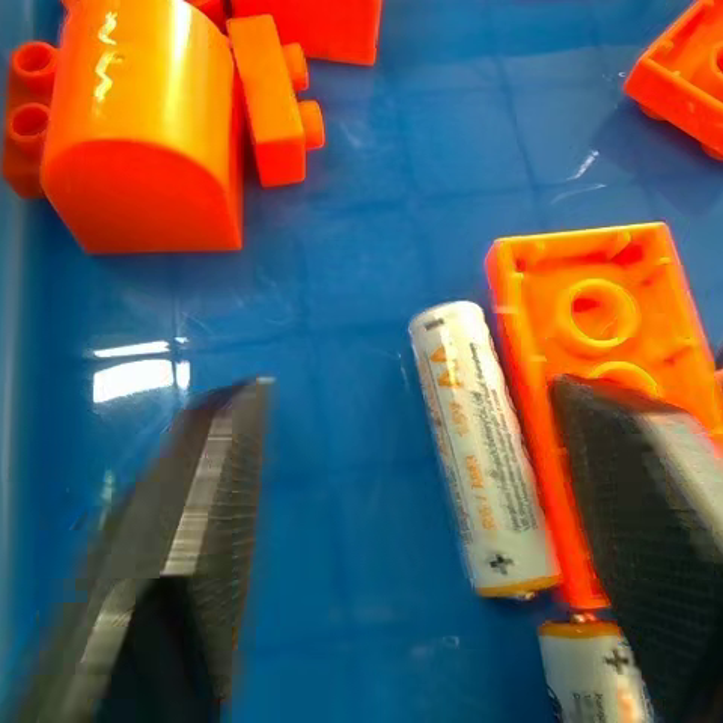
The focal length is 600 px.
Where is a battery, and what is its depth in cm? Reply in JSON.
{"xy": [487, 470], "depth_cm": 10.1}
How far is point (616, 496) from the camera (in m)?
0.081
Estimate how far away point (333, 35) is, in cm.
13.6
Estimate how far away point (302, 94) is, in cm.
13.8
